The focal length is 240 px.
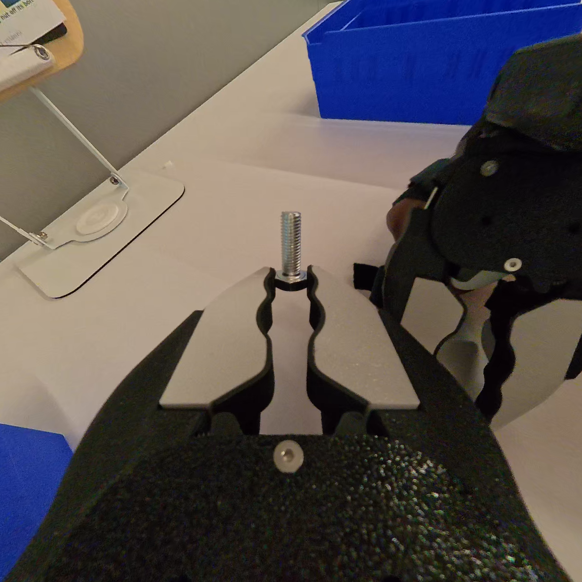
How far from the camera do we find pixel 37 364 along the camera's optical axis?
240mm

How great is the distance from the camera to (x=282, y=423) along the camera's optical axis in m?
0.17

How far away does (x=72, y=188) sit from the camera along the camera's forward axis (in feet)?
1.31

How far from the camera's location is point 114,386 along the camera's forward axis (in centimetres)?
21.2

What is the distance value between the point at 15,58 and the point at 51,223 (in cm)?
20.5

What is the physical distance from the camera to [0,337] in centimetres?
27.0

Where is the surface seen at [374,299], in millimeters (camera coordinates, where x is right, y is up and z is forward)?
(48, -5, 139)

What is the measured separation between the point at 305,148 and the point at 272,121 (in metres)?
0.12

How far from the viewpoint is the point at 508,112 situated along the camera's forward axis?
7.7 cm

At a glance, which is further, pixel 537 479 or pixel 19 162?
pixel 19 162

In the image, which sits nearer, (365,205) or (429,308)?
(429,308)

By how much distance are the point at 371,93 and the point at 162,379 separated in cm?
41.8

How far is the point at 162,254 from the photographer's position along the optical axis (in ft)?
0.96

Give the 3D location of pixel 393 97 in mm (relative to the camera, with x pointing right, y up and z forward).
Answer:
(134, 255, 322)

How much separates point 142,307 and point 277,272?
19.8 cm

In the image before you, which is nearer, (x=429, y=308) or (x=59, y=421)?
(x=429, y=308)

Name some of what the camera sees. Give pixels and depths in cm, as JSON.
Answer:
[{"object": "blue bin", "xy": [425, 69], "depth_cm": 28.2}, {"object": "silver bolt", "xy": [291, 242], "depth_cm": 11.4}, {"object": "white bench", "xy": [220, 188], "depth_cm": 34.5}, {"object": "white stand", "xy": [94, 233], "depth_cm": 33.1}]

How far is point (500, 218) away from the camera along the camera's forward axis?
0.10 metres
